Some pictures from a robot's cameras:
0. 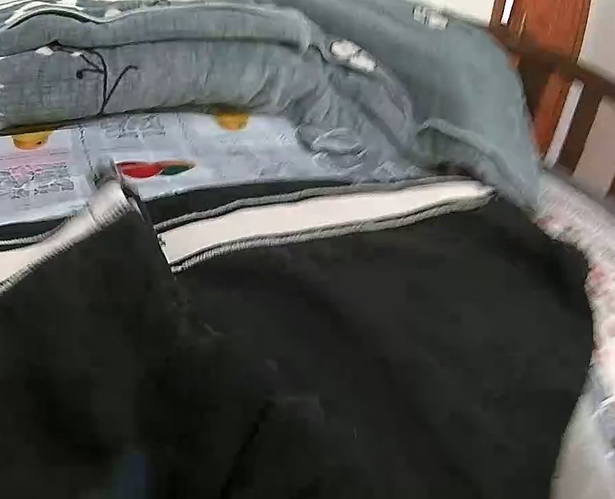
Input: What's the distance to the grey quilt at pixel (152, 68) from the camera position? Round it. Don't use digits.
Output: forty-three centimetres
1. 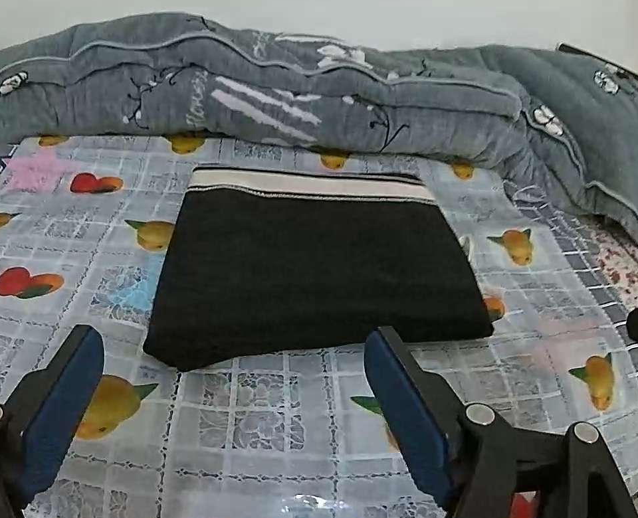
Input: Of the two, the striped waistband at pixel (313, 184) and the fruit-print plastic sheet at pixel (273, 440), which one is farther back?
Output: the striped waistband
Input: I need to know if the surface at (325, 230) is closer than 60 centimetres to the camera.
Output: yes
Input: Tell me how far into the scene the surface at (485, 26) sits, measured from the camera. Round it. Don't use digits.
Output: eighty-seven centimetres
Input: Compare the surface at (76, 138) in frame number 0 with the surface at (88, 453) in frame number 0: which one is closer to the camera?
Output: the surface at (88, 453) in frame number 0
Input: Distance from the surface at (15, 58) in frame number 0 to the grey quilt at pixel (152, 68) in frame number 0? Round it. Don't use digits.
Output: sixteen centimetres
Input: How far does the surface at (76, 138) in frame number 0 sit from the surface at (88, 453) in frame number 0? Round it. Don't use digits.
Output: forty centimetres
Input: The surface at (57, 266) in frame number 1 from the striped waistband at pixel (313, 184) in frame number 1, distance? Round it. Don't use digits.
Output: thirty-two centimetres
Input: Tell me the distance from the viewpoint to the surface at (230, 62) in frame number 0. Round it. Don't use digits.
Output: forty-eight centimetres
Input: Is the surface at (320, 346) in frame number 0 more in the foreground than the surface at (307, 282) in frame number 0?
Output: yes
